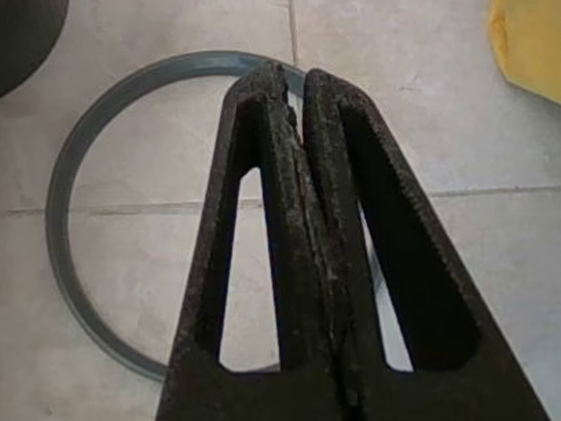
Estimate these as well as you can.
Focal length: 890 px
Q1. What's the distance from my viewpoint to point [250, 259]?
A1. 66.2 centimeters

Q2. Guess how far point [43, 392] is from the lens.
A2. 64.0 centimeters

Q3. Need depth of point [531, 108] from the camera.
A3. 70.2 centimeters

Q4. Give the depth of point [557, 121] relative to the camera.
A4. 70.1 centimeters

